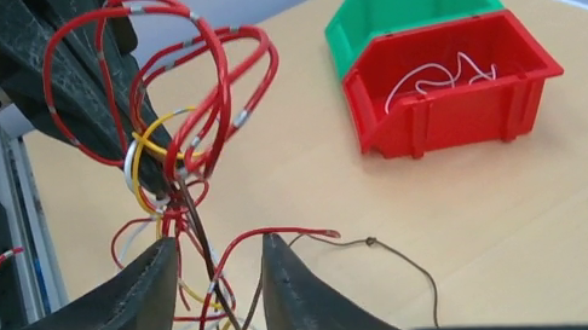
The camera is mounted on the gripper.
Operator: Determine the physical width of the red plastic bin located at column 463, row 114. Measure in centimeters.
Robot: 13.1 centimeters.
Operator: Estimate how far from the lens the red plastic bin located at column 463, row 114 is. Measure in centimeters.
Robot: 44.6 centimeters.
